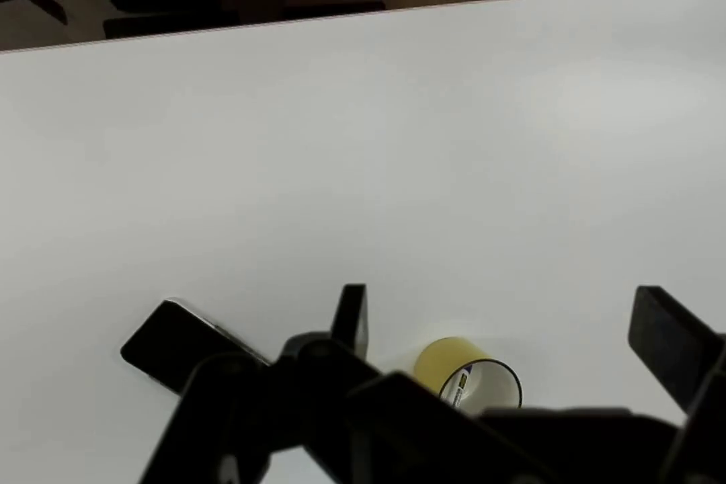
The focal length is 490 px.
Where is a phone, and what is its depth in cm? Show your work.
Position in the image: (179, 338)
Edges: (172, 391), (215, 325)
Size in the image = sqrt((215 - 172)^2 + (391 - 325)^2) = 79 px
Physical size ≈ 7.5 cm
Depth = focal length * physical size / size in the image = 490 * 7.5 / 79 = 46.5 cm
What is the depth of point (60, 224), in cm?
43.4
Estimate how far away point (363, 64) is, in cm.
49.3
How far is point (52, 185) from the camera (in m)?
0.428
